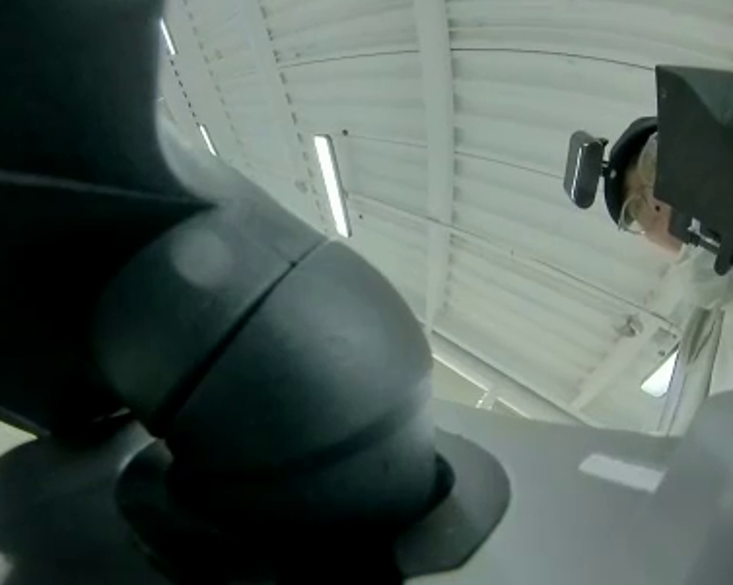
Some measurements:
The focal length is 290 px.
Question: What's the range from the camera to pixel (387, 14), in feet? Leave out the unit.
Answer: 4.8

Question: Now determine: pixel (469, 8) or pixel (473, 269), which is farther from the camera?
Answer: pixel (473, 269)

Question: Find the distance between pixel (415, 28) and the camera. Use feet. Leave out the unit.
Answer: 4.8

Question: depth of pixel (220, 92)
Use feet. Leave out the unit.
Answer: 11.0

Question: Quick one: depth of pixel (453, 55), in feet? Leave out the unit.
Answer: 4.8

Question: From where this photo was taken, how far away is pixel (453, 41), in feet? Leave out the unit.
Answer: 4.6

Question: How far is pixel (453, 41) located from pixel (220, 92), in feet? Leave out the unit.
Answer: 12.1

